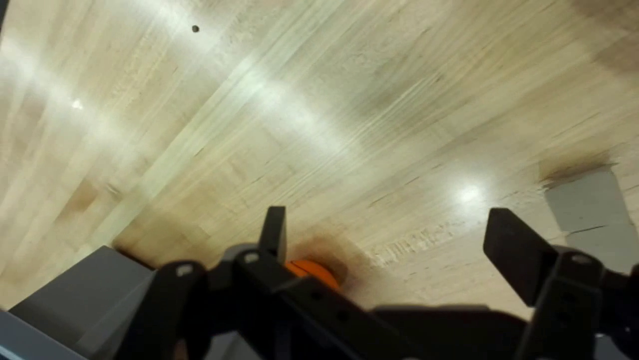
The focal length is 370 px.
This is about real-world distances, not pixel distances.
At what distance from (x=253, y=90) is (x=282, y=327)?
0.851ft

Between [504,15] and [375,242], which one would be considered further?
[375,242]

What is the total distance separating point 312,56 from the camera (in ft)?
0.95

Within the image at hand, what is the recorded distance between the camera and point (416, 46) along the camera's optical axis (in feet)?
0.86

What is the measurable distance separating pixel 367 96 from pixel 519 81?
107 mm

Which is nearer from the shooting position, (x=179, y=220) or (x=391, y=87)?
(x=391, y=87)

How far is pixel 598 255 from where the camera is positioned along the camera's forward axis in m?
0.29

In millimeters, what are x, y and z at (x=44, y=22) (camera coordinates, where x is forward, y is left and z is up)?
(356, 268, 153)

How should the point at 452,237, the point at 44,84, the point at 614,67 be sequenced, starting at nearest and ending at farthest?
the point at 614,67, the point at 452,237, the point at 44,84

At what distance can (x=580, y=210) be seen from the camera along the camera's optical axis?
276 millimetres

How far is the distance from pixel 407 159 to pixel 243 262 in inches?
8.82

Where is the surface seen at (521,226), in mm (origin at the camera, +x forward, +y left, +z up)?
(137, -76, -17)

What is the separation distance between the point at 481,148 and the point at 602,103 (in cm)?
7.8

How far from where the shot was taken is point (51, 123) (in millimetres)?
425

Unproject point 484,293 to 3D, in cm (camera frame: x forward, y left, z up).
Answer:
(34.9, -15.7, -10.8)

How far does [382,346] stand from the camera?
0.07 meters

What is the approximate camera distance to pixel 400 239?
350 millimetres

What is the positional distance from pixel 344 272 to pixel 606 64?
0.28 m

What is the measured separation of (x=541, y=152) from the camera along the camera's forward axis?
0.27 metres

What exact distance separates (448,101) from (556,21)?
8.0cm

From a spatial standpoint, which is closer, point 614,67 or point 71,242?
point 614,67

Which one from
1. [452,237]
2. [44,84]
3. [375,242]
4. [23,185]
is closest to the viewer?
[452,237]

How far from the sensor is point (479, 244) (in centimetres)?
32.5
